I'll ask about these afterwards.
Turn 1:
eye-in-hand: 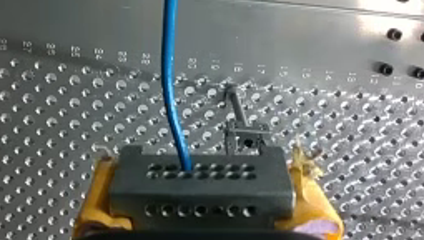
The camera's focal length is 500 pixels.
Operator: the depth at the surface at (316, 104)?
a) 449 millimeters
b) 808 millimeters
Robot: a
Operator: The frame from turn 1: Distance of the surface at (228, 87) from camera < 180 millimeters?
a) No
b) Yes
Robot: a
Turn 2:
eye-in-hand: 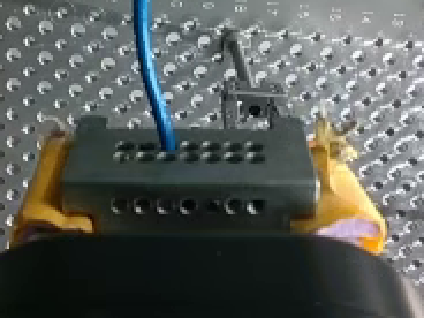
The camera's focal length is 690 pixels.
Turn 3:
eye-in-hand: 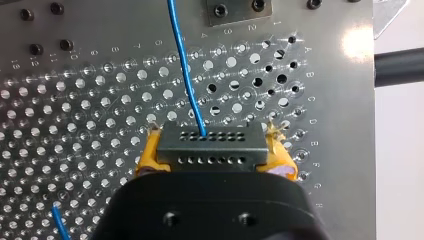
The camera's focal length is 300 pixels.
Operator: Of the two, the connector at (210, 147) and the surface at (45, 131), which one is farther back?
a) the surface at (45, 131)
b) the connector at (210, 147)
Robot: a
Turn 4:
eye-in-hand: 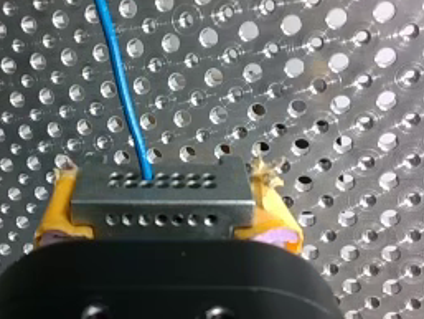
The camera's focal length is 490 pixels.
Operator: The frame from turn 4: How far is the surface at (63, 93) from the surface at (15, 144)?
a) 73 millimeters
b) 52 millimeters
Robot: b
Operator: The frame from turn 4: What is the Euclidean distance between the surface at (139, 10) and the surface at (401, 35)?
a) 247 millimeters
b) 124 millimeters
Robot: b
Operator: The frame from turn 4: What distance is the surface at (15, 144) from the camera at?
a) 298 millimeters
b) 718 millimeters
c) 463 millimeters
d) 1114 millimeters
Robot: a
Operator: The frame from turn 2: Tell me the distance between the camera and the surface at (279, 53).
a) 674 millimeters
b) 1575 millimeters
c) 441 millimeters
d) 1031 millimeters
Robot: c
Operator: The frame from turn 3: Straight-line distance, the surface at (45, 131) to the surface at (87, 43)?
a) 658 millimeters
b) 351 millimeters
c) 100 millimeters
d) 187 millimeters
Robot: c
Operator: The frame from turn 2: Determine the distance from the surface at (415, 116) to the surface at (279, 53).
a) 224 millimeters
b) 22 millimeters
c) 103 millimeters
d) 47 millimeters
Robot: c
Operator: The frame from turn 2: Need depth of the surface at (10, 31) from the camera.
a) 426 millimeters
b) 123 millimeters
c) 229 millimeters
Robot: a
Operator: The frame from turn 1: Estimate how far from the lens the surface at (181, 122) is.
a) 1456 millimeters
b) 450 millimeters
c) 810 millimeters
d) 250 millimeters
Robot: b
